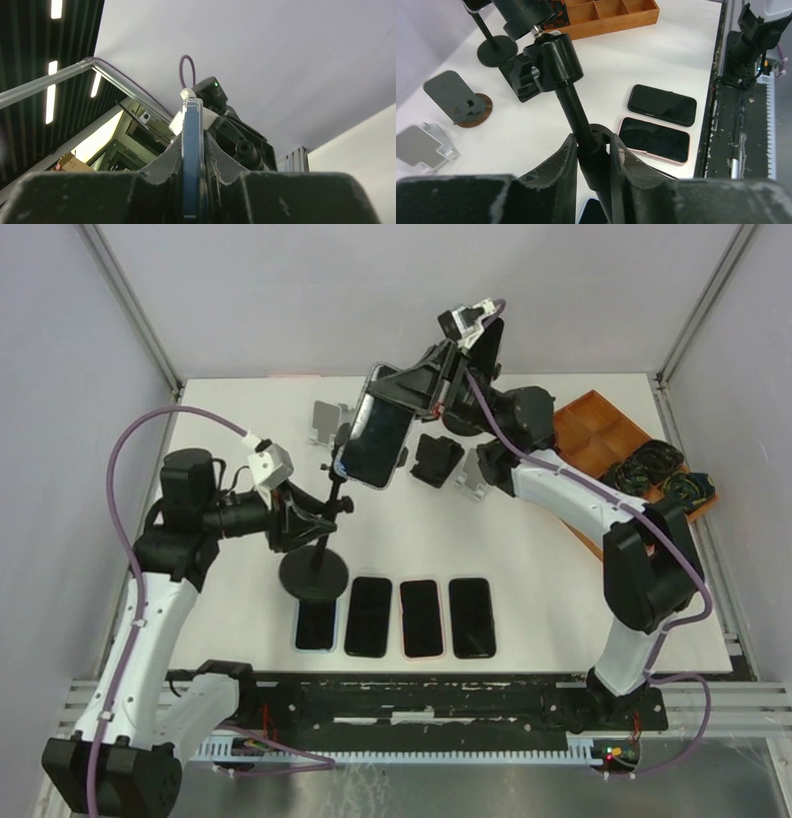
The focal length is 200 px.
distance gripper fingertips→the ball joint near (554,61)?
66 mm
Check: the thin pole near (576,112) lies to the left of the end effector?
Yep
